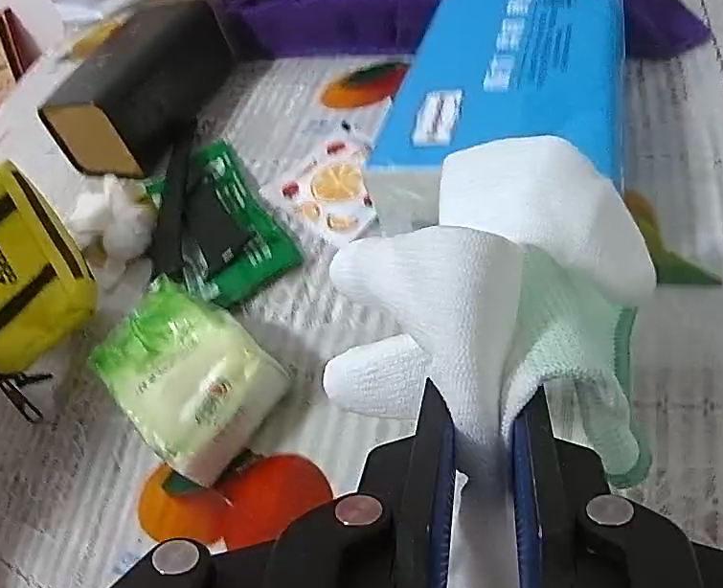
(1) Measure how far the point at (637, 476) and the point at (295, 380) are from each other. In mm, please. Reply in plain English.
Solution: The estimated distance from the point at (295, 380) to the point at (637, 476) is 131mm.
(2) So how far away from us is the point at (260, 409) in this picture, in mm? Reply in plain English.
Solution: The distance between the lens and the point at (260, 409) is 212mm.
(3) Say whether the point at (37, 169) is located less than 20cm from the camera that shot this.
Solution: No
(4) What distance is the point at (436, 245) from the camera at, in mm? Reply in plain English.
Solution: In camera coordinates, the point at (436, 245) has a depth of 119mm.
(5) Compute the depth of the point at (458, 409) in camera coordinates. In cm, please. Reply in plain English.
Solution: From the lens, the point at (458, 409) is about 10.7cm away.
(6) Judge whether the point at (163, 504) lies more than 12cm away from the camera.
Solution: Yes
